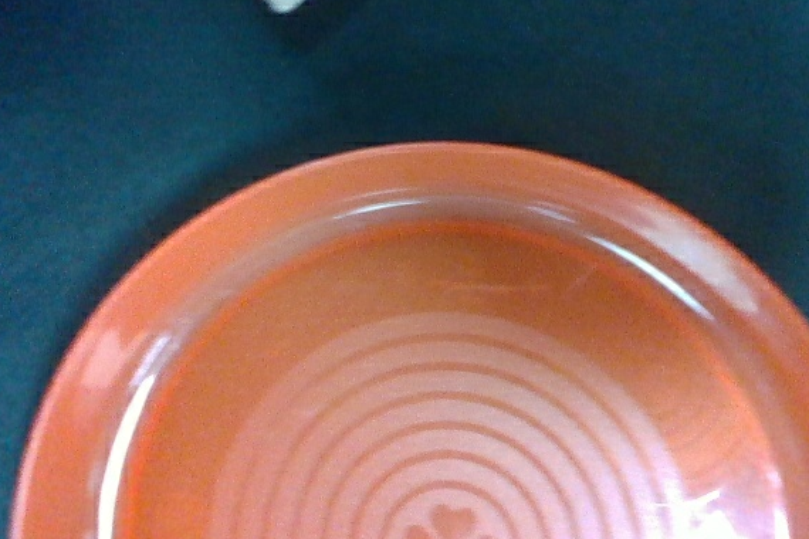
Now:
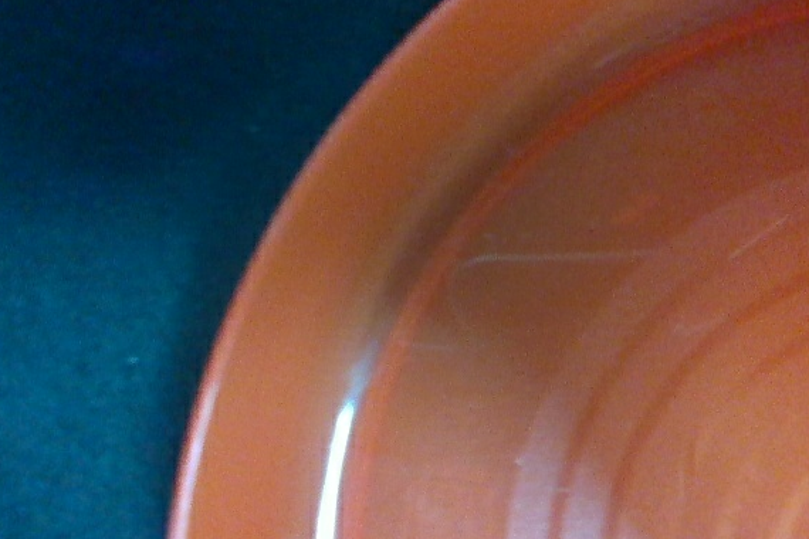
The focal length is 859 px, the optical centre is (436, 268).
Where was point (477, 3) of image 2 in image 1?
[165, 256]
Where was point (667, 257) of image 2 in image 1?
[293, 373]
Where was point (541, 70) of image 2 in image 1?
[216, 277]
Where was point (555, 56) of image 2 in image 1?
[223, 270]
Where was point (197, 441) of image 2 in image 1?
[22, 484]
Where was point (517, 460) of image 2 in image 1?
[213, 487]
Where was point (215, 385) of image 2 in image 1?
[30, 455]
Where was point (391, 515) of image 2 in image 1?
[144, 519]
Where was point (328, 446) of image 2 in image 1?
[106, 482]
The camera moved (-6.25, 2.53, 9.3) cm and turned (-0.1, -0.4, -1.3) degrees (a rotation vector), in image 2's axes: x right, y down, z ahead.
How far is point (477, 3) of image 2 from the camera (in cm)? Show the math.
Same point in image 1: (165, 256)
Lens distortion: small
Corrected for the turn = (165, 256) rotated by (0.1, 0.4, 1.3) degrees = (172, 248)
Parallax in x = 172 - 477 = -305 px
Pixels from centre = 172 - 436 = -264 px
Depth = (focal length * move right - pixels from centre * move ahead) / parallax = (859 * (-6.25) - (-264) * 9.3) / (-305) = (-5368.75 - (-2455.2)) / (-305) = -2913.55 / (-305) = 9.6 cm
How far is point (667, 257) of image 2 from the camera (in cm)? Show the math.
Same point in image 1: (293, 373)
Lens distortion: small
Corrected for the turn = (293, 373) rotated by (0.1, 0.4, 1.3) degrees = (297, 368)
Parallax in x = 297 - 667 = -370 px
Pixels from centre = 297 - 436 = -139 px
Depth = (focal length * move right - pixels from centre * move ahead) / parallax = (859 * (-6.25) - (-139) * 9.3) / (-370) = (-5368.75 - (-1292.7)) / (-370) = -4076.05 / (-370) = 11.0 cm
